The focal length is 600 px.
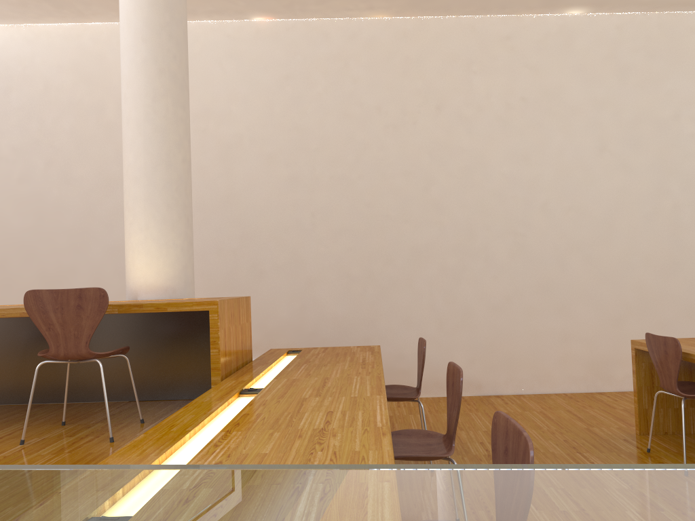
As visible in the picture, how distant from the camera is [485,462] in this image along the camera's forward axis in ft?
11.1

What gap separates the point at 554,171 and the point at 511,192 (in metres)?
0.43

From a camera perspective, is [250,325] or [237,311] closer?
[237,311]

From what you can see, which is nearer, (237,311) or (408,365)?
(237,311)

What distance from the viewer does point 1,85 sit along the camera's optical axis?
5.61 m

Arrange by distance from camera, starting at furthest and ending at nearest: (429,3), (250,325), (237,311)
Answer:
1. (429,3)
2. (250,325)
3. (237,311)

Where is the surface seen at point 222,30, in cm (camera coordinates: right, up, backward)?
(-115, 212, -554)

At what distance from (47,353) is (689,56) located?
5.60 meters

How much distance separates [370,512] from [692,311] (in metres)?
5.33

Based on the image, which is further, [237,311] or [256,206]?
[256,206]

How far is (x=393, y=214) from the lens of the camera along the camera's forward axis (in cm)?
542

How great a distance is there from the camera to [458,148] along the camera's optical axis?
5419 mm

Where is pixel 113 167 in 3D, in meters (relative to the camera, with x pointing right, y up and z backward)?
(-2.15, 0.86, -5.54)

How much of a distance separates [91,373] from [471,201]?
3.41m

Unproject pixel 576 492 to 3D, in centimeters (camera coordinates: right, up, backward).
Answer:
(32, -33, -85)

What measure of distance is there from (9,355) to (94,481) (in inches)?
127

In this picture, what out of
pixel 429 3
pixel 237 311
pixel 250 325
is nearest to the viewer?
pixel 237 311

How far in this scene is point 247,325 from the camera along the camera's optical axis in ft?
11.6

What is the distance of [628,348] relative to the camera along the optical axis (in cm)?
529

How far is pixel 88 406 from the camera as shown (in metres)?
3.55

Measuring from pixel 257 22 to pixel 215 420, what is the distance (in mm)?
4425

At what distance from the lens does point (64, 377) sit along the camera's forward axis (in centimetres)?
366

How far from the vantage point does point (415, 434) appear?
8.37 ft
